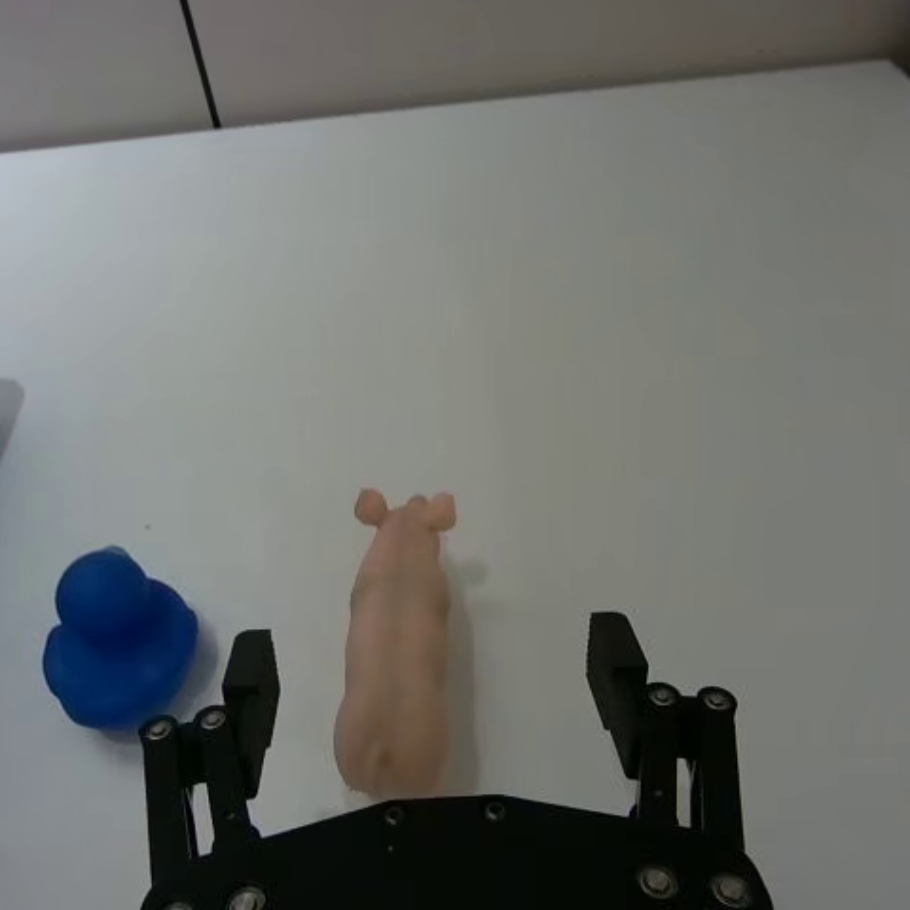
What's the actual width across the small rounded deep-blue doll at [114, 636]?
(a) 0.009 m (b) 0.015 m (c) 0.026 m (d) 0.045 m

(d)

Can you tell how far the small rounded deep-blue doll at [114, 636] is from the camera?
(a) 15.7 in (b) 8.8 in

(b)

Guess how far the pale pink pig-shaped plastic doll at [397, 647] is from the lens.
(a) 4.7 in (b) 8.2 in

(b)

